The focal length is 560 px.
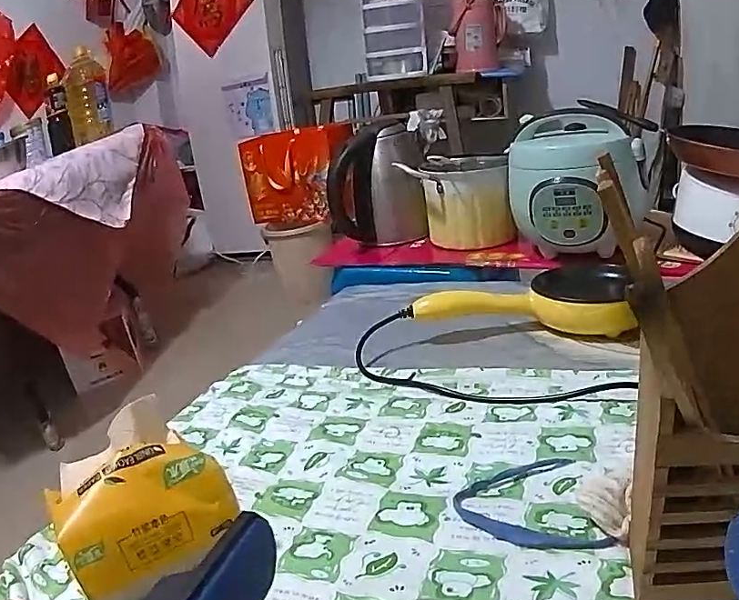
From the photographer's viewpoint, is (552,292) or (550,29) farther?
(550,29)

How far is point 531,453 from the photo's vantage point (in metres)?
0.383

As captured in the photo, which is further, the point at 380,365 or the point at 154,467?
the point at 380,365

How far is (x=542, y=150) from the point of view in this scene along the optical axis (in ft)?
2.540

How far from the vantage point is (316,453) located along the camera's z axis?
42.8cm

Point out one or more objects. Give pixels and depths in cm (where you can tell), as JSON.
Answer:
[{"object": "yellow tissue pack", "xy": [139, 514], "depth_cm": 28.7}, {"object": "blue band", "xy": [526, 504]}]

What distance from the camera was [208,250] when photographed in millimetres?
2718

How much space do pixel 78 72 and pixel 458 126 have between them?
1.318m

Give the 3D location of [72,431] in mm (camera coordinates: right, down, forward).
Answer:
(-952, 368, 1546)

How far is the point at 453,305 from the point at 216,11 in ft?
7.054

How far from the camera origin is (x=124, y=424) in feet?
1.062

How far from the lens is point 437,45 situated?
2.011m

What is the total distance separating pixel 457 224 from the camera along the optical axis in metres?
0.923

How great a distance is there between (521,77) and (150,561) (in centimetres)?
216.6

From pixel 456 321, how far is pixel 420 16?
5.430 feet

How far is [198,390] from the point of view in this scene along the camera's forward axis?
1.598 meters

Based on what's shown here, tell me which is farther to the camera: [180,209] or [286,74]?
[286,74]

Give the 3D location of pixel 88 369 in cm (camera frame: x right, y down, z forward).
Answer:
(-98.4, 20.6, 175.6)
